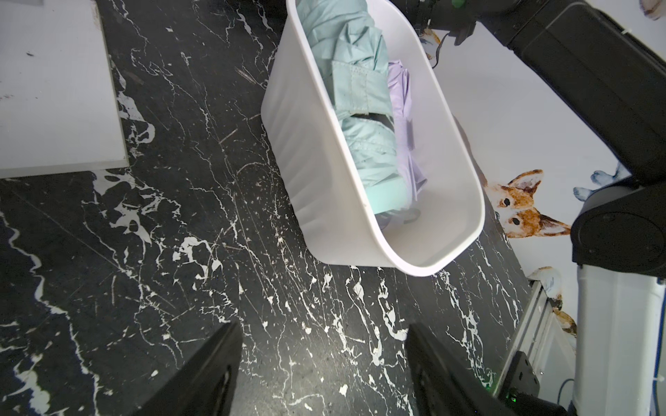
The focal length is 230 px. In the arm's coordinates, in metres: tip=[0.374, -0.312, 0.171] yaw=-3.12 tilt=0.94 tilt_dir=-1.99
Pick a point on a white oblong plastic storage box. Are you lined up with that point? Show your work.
White oblong plastic storage box: at (345, 239)
Where the gripper would land if lowered vertically: (243, 312)
Gap right in the picture ≈ 0.056 m
Gap up in the picture ≈ 0.054 m
Picture right, in the arm's axes = (cos(yaw), sin(yaw)) = (cos(-3.12), sin(-3.12)) = (-1.000, -0.022)
Picture up, in the arm's axes = (-sin(yaw), cos(yaw)) = (0.022, -1.000)
Move = gap right * picture right + gap up * picture up = 0.056 * (-1.000, -0.022) + 0.054 * (0.022, -1.000) = (-0.055, -0.055) m
Target = tip + move = (0.374, -0.312) + (-0.055, -0.055) = (0.319, -0.367) m
Length of the move = sqrt((-0.055)^2 + (-0.055)^2) = 0.078 m
Lined up (within 0.02 m)? 0.078 >= 0.02, so no
